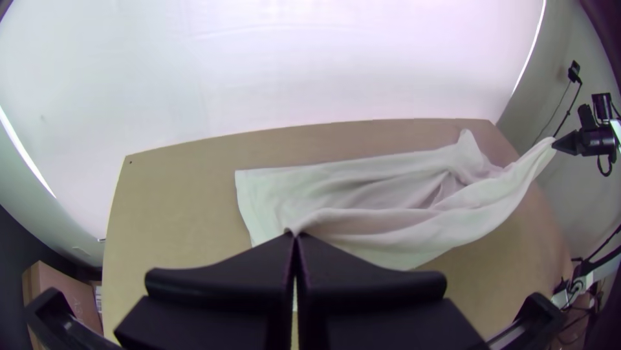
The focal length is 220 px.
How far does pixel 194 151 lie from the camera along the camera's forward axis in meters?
0.415

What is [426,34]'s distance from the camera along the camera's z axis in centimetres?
37.7

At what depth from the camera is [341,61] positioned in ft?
1.326

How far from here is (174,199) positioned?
345mm

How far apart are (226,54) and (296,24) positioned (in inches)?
5.29

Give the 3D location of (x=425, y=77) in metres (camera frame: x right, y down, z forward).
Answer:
(0.339, -0.264, 0.475)

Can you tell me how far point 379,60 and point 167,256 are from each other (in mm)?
549

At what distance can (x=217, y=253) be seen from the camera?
29.6cm

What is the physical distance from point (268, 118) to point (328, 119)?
0.143 meters

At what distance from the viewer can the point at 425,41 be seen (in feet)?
1.283

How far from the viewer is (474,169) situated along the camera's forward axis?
41.5cm

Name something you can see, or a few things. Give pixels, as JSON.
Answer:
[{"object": "shirt", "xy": [389, 226]}]

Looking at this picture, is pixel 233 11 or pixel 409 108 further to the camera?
pixel 409 108

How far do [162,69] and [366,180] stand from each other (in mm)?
424

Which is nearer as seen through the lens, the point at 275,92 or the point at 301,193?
the point at 301,193

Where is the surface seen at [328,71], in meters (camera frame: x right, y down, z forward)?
(0.065, -0.217, 0.418)

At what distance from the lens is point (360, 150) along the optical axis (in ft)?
1.459

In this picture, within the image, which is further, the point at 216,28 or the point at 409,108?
the point at 409,108
